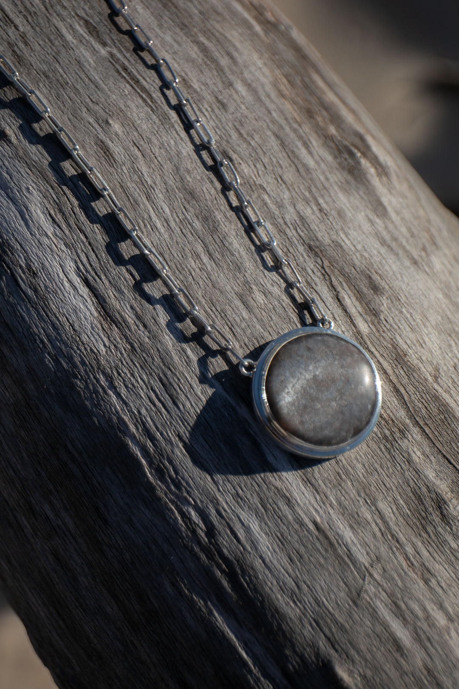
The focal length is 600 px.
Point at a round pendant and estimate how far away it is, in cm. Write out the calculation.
Pixel: (316, 393)
Edge pixels: (273, 342), (359, 442)
Apparent span = sqrt((359 - 273)^2 + (442 - 342)^2) = 132 px
Real span: about 2.0 cm
Depth = focal length * real span / apparent span = 600 * 2.0 / 132 = 9.1 cm
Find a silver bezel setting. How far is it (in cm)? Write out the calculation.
Pixel: (273, 422)
Edge pixels: (268, 344), (338, 453)
Apparent span = sqrt((338 - 268)^2 + (453 - 344)^2) = 130 px
Real span: about 1.9 cm
Depth = focal length * real span / apparent span = 600 * 1.9 / 130 = 8.8 cm
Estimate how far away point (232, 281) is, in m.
0.10
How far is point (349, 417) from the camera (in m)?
0.09
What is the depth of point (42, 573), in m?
0.09
